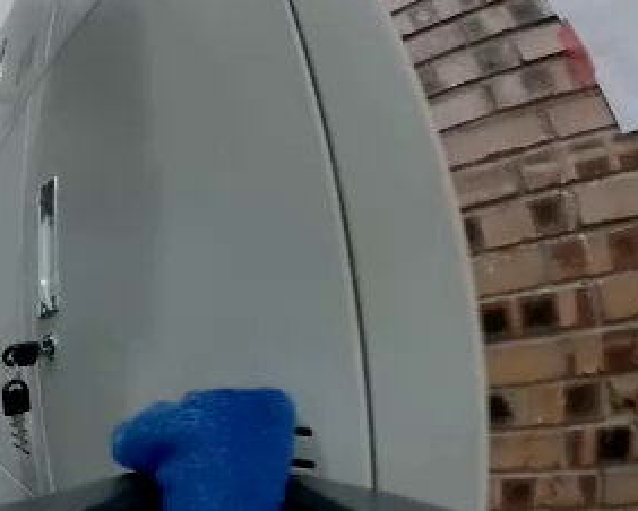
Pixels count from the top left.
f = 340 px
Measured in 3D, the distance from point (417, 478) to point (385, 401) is 2.5 cm.
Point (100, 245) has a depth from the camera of 17.2 cm.
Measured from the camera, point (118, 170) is 17.2 cm away.
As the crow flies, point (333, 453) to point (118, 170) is 17.9 cm.
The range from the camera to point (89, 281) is 17.5 cm.
